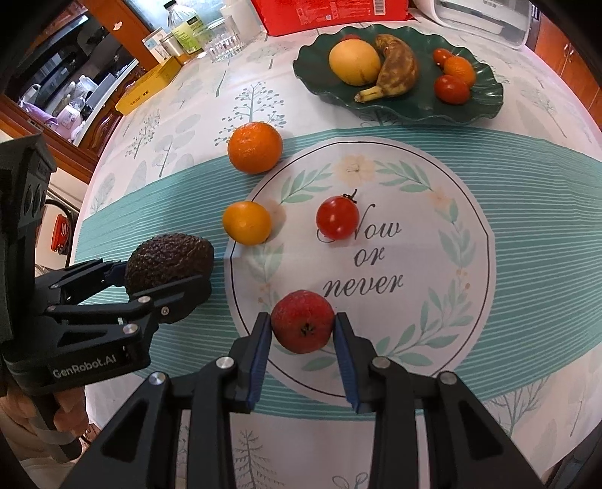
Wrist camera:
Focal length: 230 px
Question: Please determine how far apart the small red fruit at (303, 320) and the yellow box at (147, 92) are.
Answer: Approximately 61.4 cm.

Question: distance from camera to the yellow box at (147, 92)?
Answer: Roughly 34.5 cm.

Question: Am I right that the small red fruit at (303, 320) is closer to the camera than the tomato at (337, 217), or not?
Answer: Yes

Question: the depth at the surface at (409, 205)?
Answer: Maybe 14.9 cm.

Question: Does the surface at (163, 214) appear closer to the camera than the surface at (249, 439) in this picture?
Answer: No

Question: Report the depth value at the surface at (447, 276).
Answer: Maybe 13.1 cm.

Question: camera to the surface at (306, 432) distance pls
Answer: It's about 12.8 cm away.

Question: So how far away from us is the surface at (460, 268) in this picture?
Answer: I'd estimate 12.9 cm.

